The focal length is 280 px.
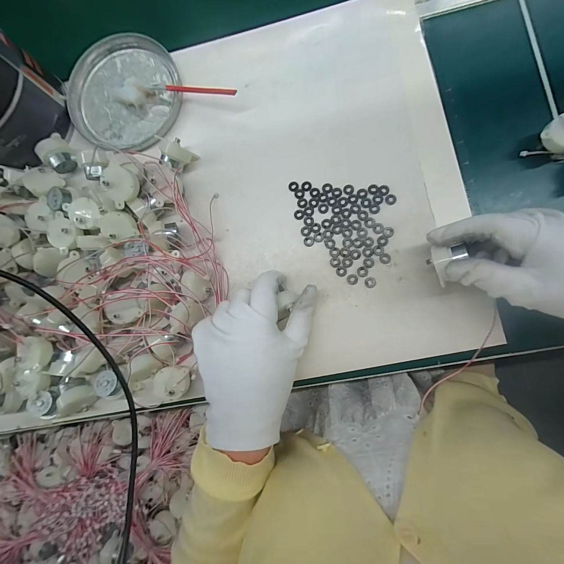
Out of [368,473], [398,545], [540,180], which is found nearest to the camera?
[398,545]

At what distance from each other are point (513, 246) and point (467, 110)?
0.533 ft

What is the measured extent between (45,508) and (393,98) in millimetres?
659

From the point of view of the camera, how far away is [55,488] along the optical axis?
0.387 m

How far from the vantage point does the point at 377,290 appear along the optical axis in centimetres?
27.8

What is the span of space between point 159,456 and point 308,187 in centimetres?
39.5

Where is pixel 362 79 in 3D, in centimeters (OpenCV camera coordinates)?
(8.3, -20.8, 29.1)

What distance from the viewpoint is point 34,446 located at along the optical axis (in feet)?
1.348

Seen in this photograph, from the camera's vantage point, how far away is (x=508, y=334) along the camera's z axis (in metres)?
0.267

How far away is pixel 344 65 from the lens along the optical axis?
0.294 m

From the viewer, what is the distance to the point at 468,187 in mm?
277

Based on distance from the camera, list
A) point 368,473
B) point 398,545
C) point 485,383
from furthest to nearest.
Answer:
point 485,383 → point 368,473 → point 398,545

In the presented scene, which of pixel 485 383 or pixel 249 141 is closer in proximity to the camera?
pixel 249 141

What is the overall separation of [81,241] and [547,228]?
0.399 meters

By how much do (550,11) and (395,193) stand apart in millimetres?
233

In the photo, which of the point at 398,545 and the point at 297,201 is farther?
the point at 297,201

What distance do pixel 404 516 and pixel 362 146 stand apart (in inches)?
12.05

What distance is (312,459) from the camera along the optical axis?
0.755 feet

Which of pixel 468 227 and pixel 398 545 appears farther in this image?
pixel 468 227

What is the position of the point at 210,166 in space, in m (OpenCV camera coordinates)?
(-0.078, -0.127, 0.311)

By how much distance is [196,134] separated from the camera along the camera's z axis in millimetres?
311

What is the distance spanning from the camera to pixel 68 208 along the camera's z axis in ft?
0.960

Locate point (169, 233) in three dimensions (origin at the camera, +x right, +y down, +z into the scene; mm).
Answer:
(-113, -49, 284)
